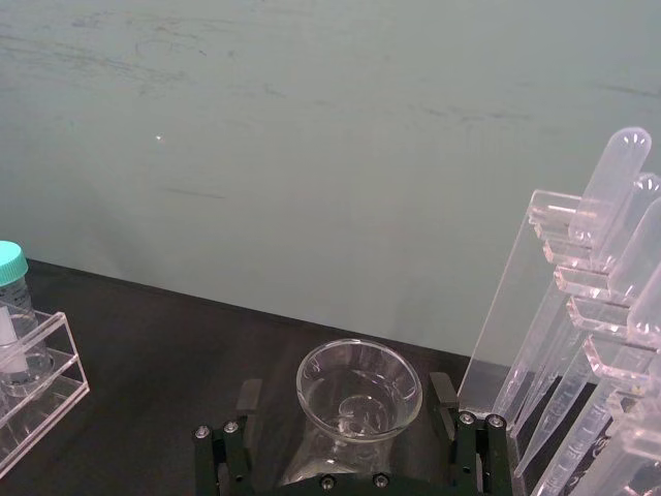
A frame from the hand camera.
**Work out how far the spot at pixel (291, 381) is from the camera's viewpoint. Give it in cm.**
33.0

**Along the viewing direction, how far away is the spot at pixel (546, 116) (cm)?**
49.0

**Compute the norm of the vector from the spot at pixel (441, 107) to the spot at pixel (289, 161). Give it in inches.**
8.9

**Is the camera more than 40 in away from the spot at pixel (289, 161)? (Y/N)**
N

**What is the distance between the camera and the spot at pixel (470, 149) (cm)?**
53.1

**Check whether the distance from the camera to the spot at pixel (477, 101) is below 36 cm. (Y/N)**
N

